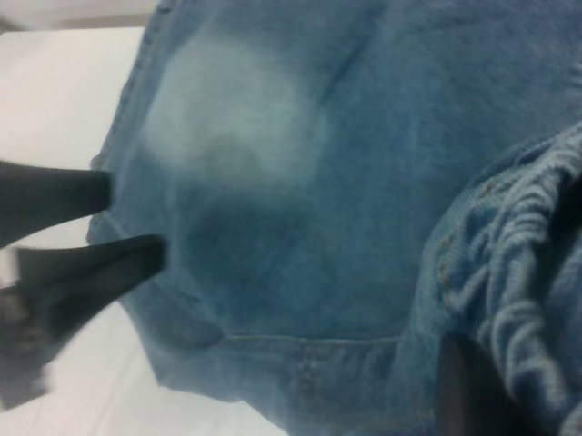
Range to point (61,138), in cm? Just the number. 61.5
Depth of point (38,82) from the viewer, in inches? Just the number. 27.2
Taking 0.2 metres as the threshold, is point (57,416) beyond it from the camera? Yep.
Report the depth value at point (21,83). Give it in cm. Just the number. 72.7
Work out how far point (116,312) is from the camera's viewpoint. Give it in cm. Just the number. 47.1
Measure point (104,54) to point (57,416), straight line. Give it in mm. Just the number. 363
